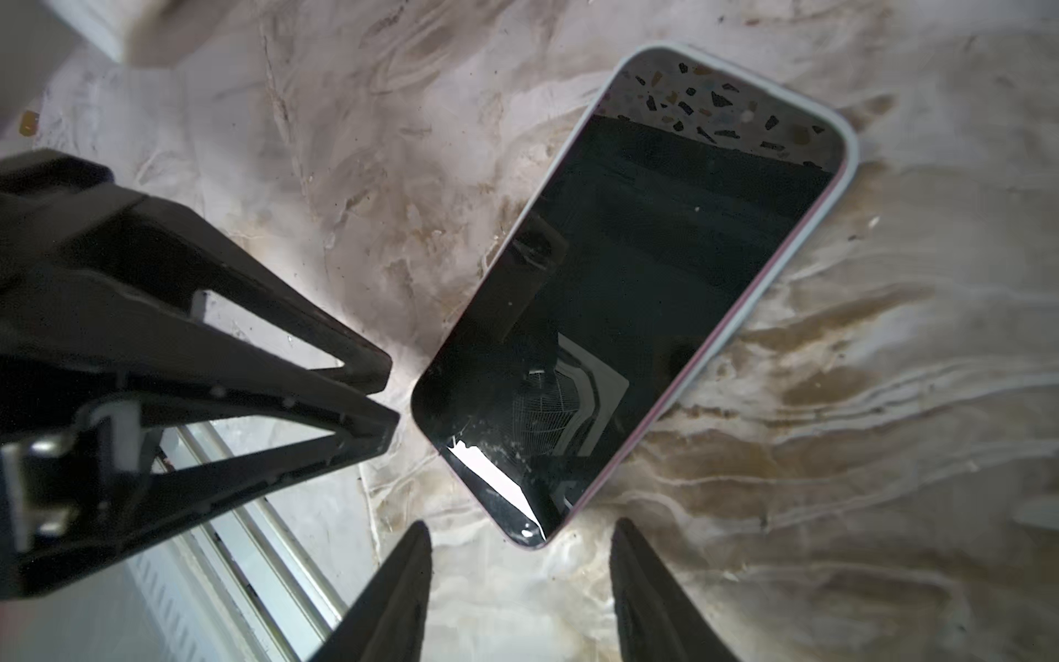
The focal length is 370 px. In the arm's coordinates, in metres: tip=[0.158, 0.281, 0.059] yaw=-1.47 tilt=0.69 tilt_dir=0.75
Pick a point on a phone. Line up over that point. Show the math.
Phone: pixel (630, 298)
Spot straight below the gripper: (564, 494)
Gap right in the image: about 0.023 m
Gap up in the image: about 0.060 m
Image right, in the arm's axes = (cos(yaw), sin(yaw)) = (cos(-1.47), sin(-1.47)) = (0.101, -0.995)
Image up, in the arm's axes = (-sin(yaw), cos(yaw)) = (0.995, 0.101)
Move = gap right * image right + gap up * image up = 0.023 * (0.101, -0.995) + 0.060 * (0.995, 0.101) = (0.062, -0.017) m
New position = tip + move = (0.158, 0.281) + (0.062, -0.017) = (0.220, 0.264) m
Length of the move = sqrt(0.062^2 + (-0.017)^2) = 0.064 m
Lined up before the move (within 0.02 m)? 0.064 >= 0.02, so no
